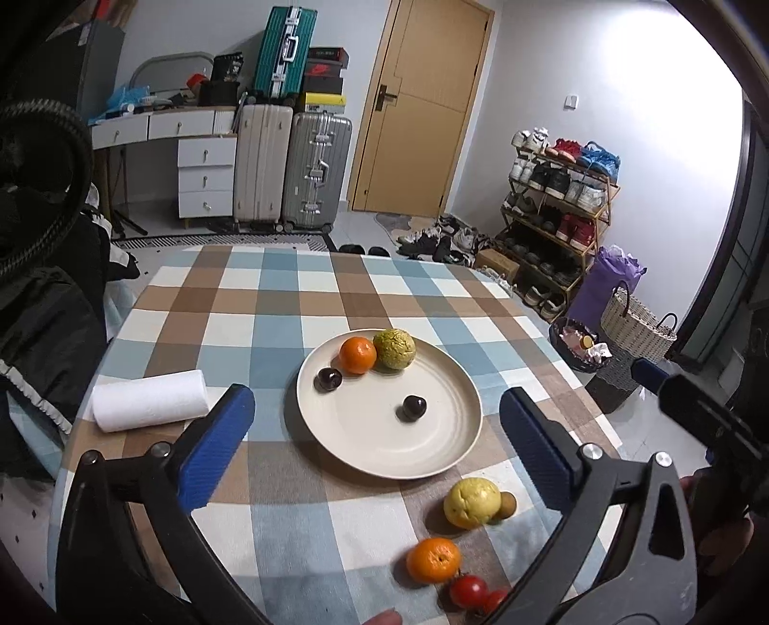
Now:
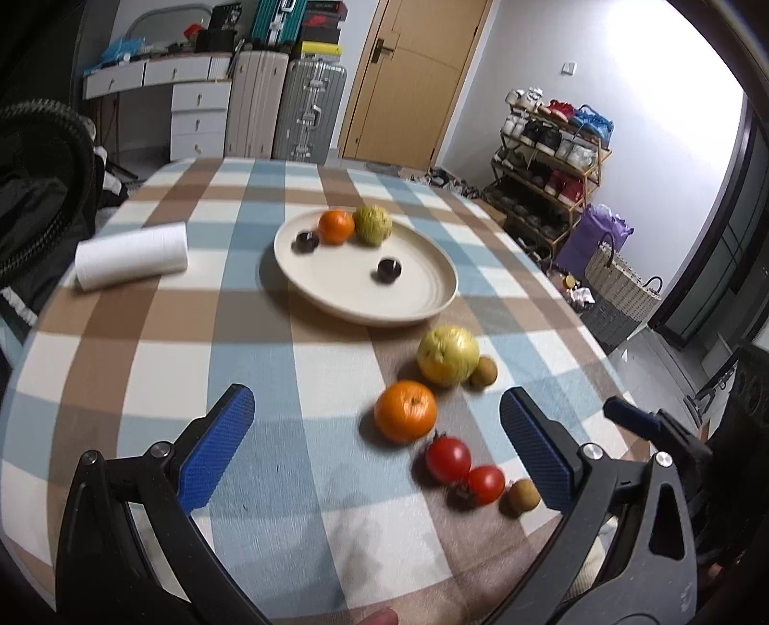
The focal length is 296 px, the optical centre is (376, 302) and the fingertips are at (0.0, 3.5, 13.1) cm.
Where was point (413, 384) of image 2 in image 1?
[440, 541]
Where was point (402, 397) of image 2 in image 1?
[431, 557]
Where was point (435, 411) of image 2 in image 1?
[459, 556]
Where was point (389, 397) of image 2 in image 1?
[419, 557]
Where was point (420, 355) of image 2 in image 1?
[447, 507]
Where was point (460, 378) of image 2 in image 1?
[482, 525]
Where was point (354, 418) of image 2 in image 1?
[388, 566]
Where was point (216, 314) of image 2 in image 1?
[248, 472]
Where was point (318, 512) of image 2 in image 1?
out of view
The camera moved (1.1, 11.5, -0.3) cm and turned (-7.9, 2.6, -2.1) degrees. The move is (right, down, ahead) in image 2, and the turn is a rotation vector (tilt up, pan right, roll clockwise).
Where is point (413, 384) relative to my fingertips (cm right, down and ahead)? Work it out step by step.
In image 1: (440, 541)
Lens distortion: too large to triangulate
Depth ≈ 21.2 cm
Right of the camera = (x − centre x) × depth / focal length = (413 − 376) × 21.2 / 296 = 2.6 cm
Down from the camera = (y − centre y) × depth / focal length = (384 − 302) × 21.2 / 296 = 5.9 cm
Offset = (right, down, depth) − fingertips = (2.6, 5.9, 21.2) − (0.0, 3.5, 13.1) = (2.6, 2.4, 8.1) cm
Between the fingers? no
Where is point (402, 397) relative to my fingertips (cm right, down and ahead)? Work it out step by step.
In image 1: (431, 557)
Lens distortion: too large to triangulate
Depth ≈ 20.0 cm
Right of the camera ≈ 1.8 cm
Down from the camera ≈ 6.6 cm
Offset = (right, down, depth) − fingertips = (1.8, 6.6, 20.0) − (0.0, 3.5, 13.1) = (1.8, 3.1, 6.9) cm
Between the fingers? no
